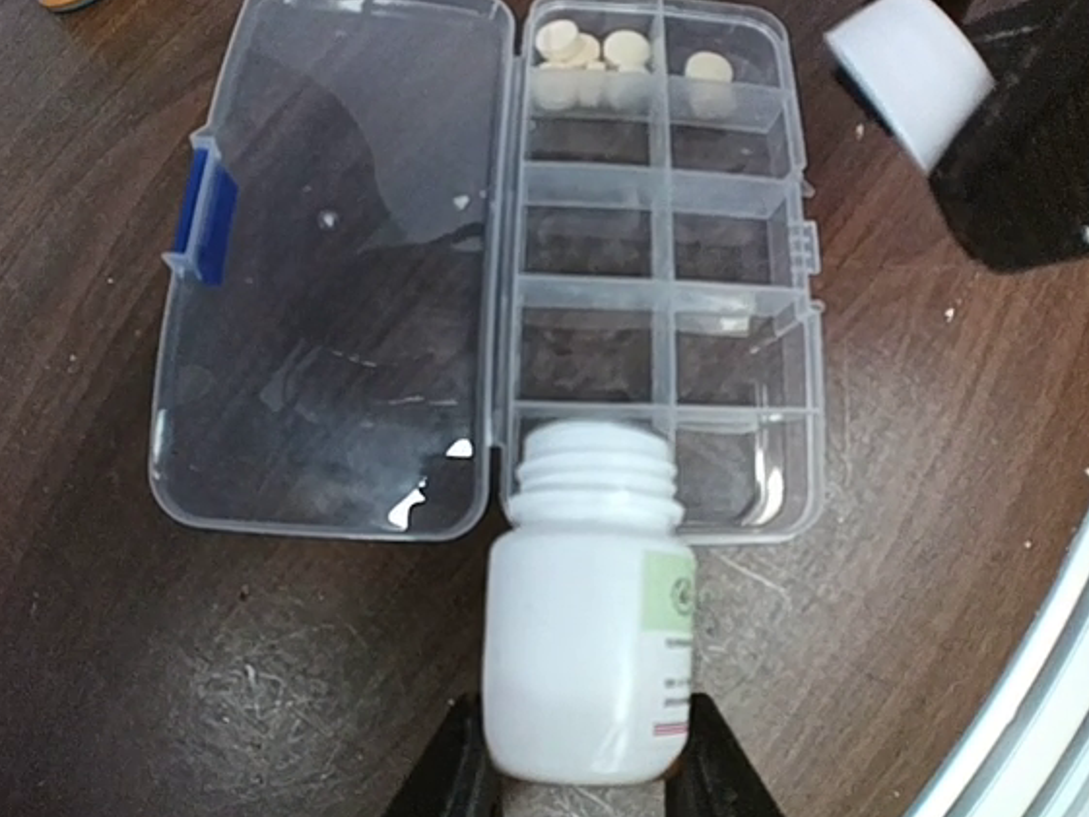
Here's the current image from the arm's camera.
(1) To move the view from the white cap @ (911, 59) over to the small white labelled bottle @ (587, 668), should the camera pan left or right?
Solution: Left.
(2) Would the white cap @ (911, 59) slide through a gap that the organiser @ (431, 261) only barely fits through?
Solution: Yes.
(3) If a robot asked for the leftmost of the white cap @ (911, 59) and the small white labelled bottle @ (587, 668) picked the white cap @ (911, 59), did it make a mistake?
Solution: Yes.
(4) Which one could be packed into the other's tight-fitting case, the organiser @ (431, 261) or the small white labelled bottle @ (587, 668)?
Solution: The small white labelled bottle.
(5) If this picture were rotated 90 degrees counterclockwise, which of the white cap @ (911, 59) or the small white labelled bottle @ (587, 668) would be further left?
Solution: The white cap.
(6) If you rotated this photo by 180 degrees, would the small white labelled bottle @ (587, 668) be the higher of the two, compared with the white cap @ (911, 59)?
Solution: Yes.
